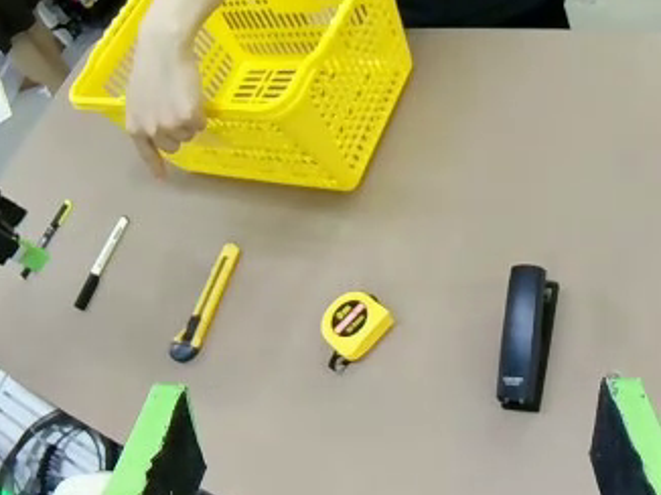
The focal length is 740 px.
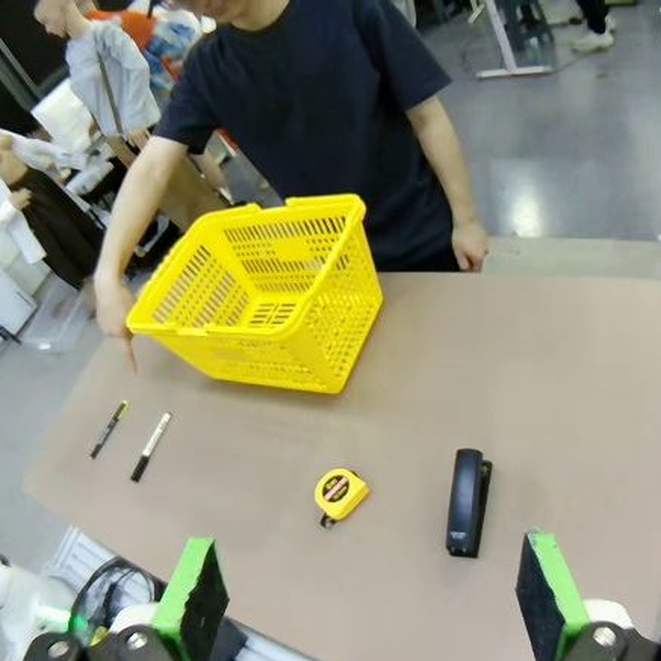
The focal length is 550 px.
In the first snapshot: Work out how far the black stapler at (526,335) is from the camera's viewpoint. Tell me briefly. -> Somewhere near 57.5 centimeters.
